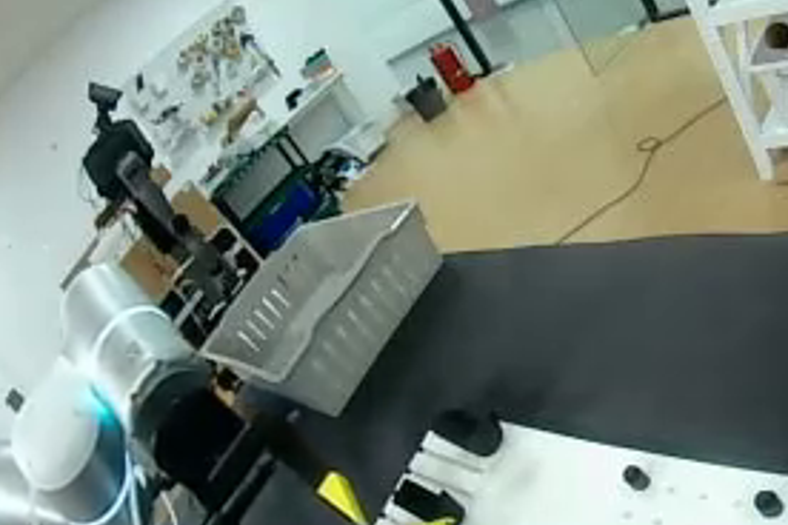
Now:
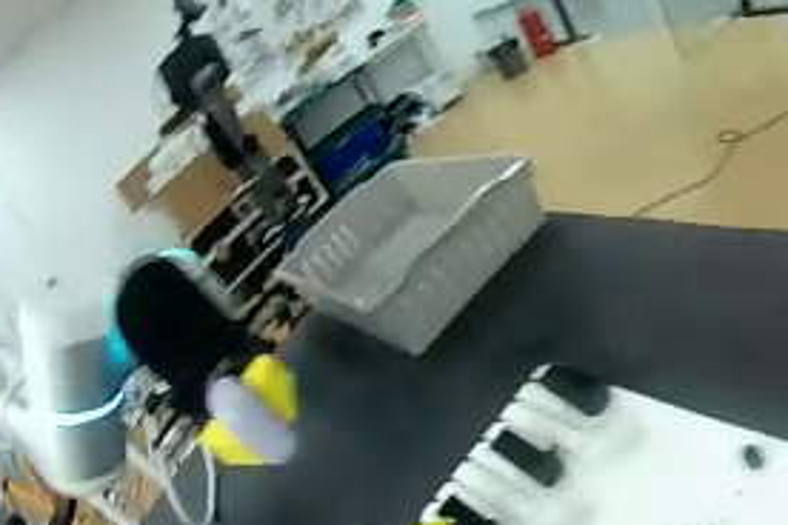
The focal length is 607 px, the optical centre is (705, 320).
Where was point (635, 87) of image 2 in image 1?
[552, 109]
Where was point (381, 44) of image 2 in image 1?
[300, 103]
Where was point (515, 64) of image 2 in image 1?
[433, 104]
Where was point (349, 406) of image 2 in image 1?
[281, 475]
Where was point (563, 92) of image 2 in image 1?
[483, 126]
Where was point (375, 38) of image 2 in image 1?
[293, 98]
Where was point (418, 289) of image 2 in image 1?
[325, 351]
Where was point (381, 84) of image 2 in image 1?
[304, 144]
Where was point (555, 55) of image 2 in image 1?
[472, 89]
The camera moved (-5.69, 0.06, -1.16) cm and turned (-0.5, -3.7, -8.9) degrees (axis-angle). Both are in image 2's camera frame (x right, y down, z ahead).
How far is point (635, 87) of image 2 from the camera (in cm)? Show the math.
Match in image 1: (552, 109)
Lens distortion: too large to triangulate
Depth ≈ 300.1 cm
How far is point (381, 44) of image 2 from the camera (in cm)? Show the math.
Match in image 1: (300, 103)
Lens distortion: too large to triangulate
Depth ≈ 345.8 cm
